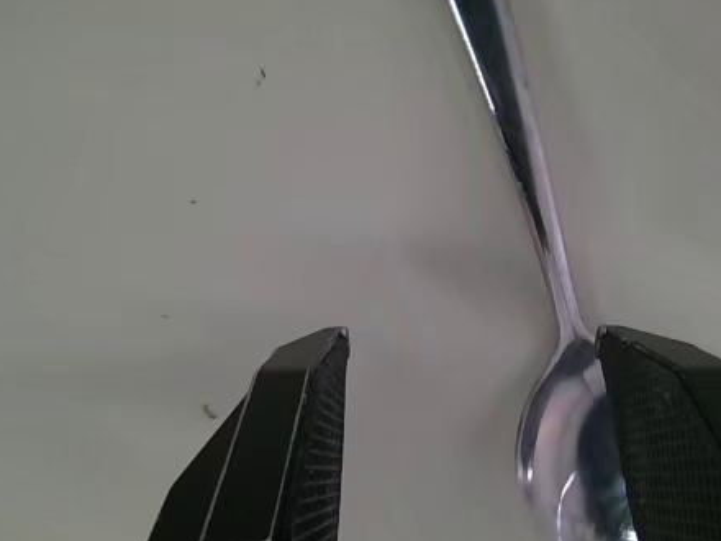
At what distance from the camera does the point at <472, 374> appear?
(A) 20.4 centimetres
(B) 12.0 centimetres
B
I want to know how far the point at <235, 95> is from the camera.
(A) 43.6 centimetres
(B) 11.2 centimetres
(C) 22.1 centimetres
B
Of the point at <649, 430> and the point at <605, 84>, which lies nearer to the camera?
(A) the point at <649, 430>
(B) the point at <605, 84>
A
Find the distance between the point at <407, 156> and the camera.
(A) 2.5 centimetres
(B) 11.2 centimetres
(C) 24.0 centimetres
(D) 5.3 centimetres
B
